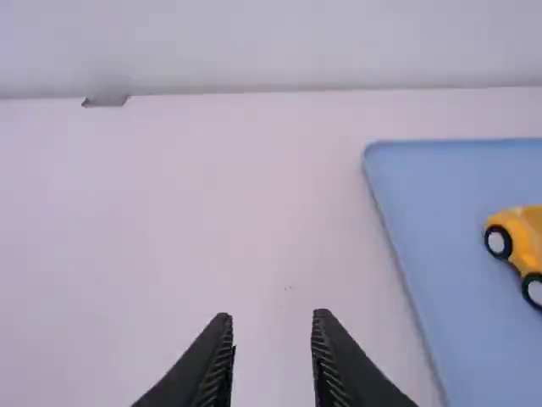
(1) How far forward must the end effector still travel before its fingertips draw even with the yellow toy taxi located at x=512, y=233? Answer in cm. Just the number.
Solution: 15.7
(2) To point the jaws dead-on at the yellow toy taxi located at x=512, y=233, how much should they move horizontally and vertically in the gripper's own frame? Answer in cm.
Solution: right by 19.0 / down by 6.0
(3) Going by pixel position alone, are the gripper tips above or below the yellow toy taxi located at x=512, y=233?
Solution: below
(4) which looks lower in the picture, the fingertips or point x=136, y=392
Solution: point x=136, y=392
